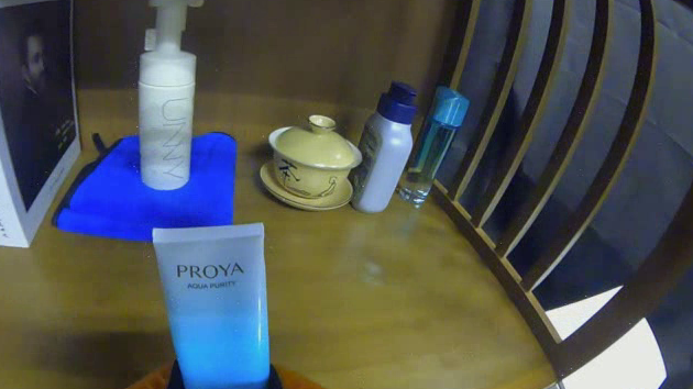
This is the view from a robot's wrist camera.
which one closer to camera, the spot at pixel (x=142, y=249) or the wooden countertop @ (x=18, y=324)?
The wooden countertop @ (x=18, y=324).
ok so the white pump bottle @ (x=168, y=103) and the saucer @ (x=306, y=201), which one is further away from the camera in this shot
The saucer.
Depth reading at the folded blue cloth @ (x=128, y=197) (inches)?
Approximately 9.1 in.
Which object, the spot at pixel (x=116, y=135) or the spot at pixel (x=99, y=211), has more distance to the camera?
The spot at pixel (x=116, y=135).
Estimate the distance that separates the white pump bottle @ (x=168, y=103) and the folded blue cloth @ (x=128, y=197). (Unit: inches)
Approximately 3.4 in.
